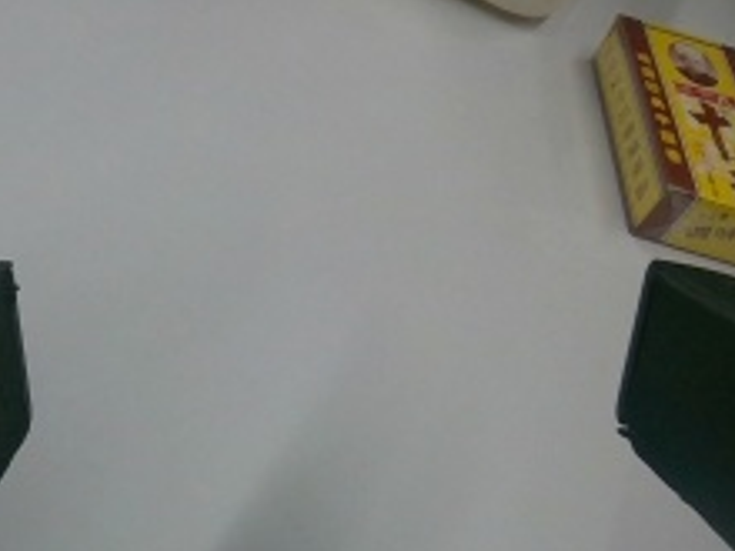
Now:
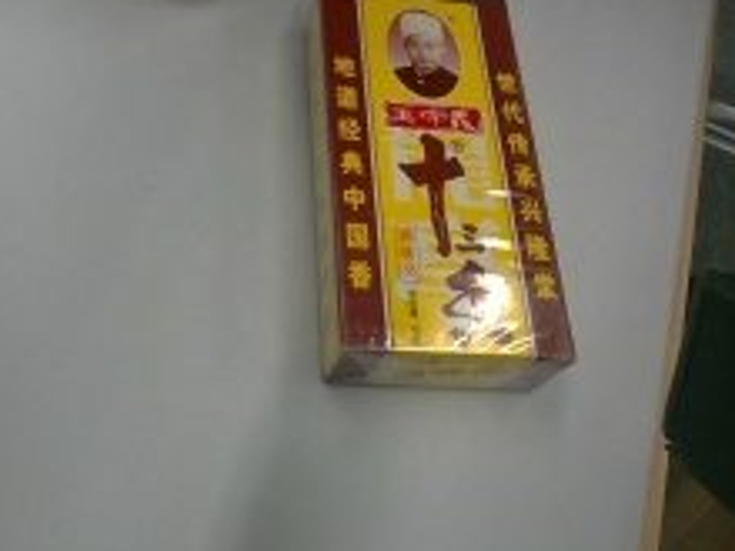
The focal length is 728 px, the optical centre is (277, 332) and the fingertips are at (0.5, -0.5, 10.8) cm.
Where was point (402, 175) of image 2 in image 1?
[691, 116]
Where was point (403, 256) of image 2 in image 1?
[699, 154]
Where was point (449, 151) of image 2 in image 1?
[719, 113]
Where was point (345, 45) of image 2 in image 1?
[642, 48]
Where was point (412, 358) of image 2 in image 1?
[710, 208]
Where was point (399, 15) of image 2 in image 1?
[673, 42]
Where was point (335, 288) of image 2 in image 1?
[653, 164]
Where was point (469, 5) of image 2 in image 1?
[718, 49]
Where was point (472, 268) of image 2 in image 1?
out of view
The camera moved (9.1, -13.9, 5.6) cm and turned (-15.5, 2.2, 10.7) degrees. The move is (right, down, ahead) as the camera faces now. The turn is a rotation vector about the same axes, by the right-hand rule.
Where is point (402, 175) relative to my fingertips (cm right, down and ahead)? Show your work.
Same point in image 1: (691, 116)
Lens distortion: small
Without the rotation = (691, 116) rotated by (15.5, -2.2, -10.7) degrees = (639, -200)
Parallax in y = -200 − 175 = -375 px
Pixels from centre = -200 − 332 = -532 px
Depth = (focal length × move down − pixels from centre × move ahead) ÷ parallax = (728 × (-13.9) − (-532) × 5.6) ÷ (-375) = (-10119.2 − (-2979.2)) ÷ (-375) = -7140 ÷ (-375) = 19.0 cm
Right of the camera = (x − centre x) × depth ÷ focal length = (402 − 277) × 19.0 ÷ 728 = 3.3 cm
Down from the camera = (y − centre y) × depth ÷ focal length = (175 − 332) × 19.0 ÷ 728 = -4.1 cm
From the fingertips = (right, down, depth) − fingertips = (3.3, -4.1, 19.0) − (0.5, -0.5, 10.8) = (2.8, -3.6, 8.2) cm
Would closing now pinch that exact spot? no
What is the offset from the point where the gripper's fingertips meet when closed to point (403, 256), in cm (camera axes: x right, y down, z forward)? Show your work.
Same point in image 1: (699, 154)
Lens distortion: small
Without the rotation = (699, 154) rotated by (15.5, -2.2, -10.7) degrees = (650, -153)
Parallax in y = -153 − 256 = -409 px
Pixels from centre = -153 − 332 = -485 px
Depth = (focal length × move down − pixels from centre × move ahead) ÷ parallax = (728 × (-13.9) − (-485) × 5.6) ÷ (-409) = (-10119.2 − (-2716)) ÷ (-409) = -7403.2 ÷ (-409) = 18.1 cm
Right of the camera = (x − centre x) × depth ÷ focal length = (403 − 277) × 18.1 ÷ 728 = 3.1 cm
Down from the camera = (y − centre y) × depth ÷ focal length = (256 − 332) × 18.1 ÷ 728 = -1.9 cm
From the fingertips = (right, down, depth) − fingertips = (3.1, -1.9, 18.1) − (0.5, -0.5, 10.8) = (2.6, -1.4, 7.3) cm
Would closing now pinch that exact spot? no
